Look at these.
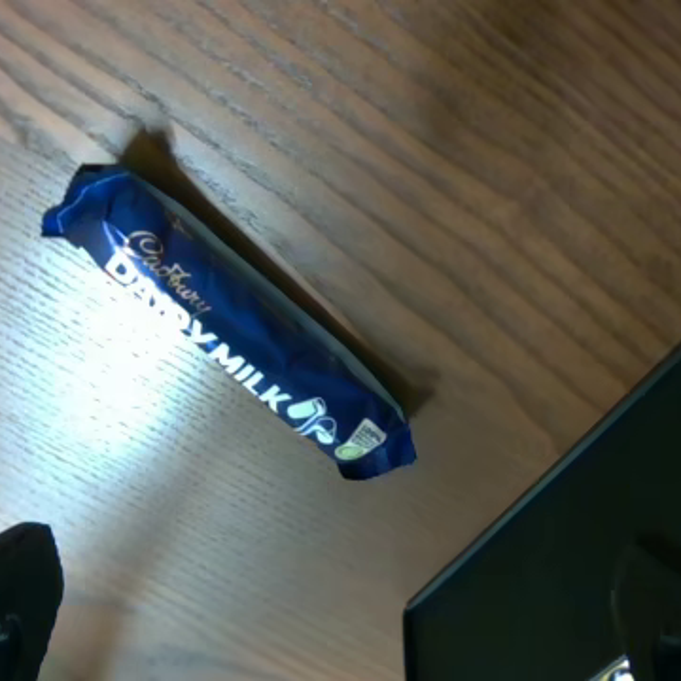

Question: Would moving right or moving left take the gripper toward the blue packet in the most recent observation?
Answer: left

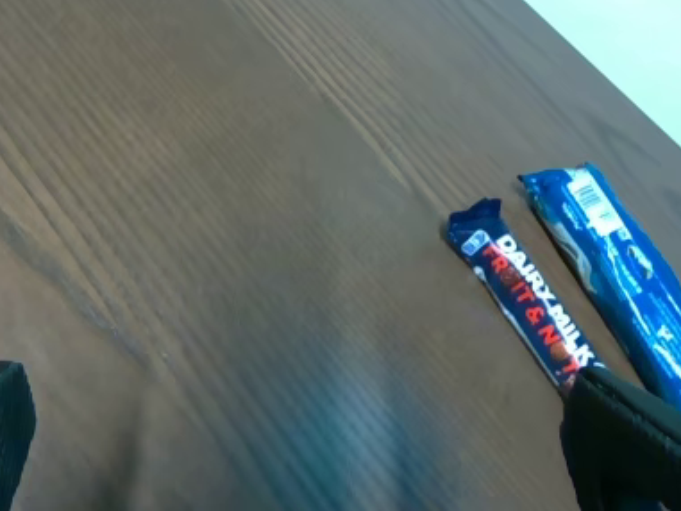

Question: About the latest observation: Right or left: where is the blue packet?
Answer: right

